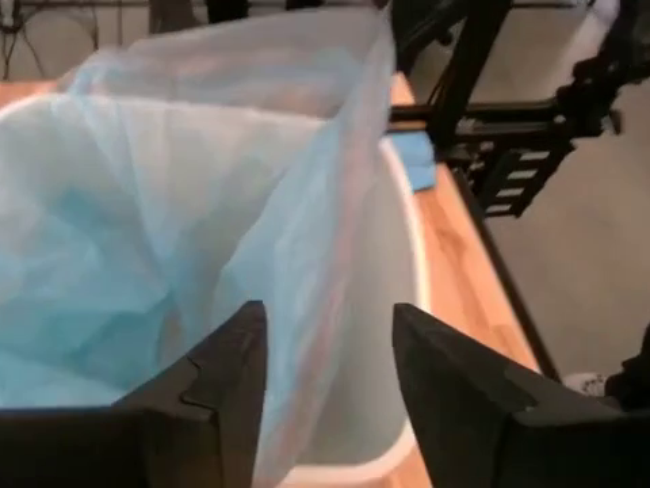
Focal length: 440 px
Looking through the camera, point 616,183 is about 178.9 cm away.
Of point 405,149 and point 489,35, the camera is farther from point 405,149.
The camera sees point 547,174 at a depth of 76.0 cm.
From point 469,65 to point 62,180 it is 50.8 cm.
